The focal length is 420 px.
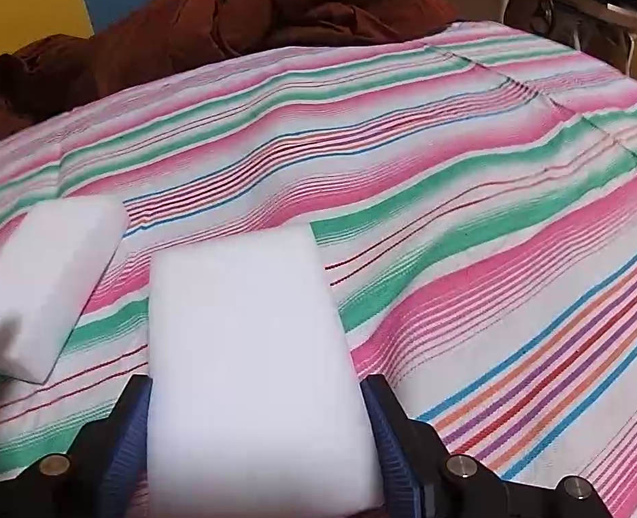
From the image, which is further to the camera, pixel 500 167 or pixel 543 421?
pixel 500 167

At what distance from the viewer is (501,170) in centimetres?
21.1

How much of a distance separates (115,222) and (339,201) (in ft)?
0.36

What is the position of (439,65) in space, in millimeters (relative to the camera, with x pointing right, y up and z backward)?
(112, 170, -334)

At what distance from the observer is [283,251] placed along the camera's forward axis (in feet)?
0.51

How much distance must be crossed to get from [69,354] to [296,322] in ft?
0.31

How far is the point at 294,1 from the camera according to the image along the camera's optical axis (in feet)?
1.20

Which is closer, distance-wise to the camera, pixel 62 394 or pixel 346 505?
pixel 346 505

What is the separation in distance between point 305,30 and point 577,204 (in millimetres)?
315

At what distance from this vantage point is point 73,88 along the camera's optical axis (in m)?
0.45

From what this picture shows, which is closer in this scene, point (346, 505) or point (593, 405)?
point (346, 505)

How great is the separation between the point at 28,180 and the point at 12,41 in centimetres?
68.9

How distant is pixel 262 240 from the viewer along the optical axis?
0.526 ft

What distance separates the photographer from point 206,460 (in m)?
0.10

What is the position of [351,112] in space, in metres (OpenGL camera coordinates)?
(0.024, 0.098, -0.270)

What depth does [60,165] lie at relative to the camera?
0.858 ft

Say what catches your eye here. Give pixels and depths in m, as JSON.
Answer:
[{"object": "striped cloth", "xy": [495, 230], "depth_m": 0.178}, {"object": "white sponge block", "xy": [250, 374], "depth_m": 0.116}]

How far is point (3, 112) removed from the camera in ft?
1.57
